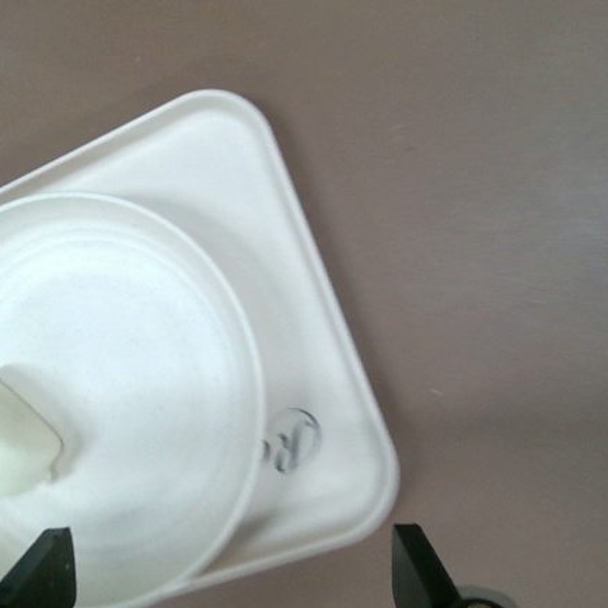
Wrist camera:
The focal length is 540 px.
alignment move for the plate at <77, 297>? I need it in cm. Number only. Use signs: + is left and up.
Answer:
(8.5, 6.7)
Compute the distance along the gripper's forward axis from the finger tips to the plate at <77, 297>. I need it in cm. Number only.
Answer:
11.9
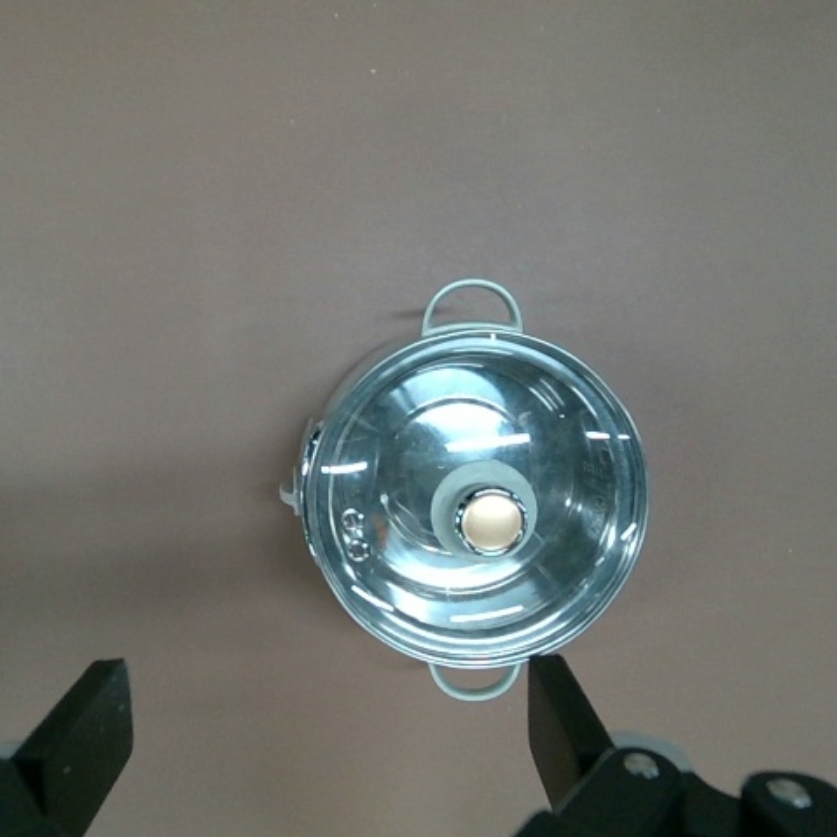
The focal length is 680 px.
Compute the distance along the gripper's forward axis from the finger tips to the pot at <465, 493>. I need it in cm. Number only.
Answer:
26.0
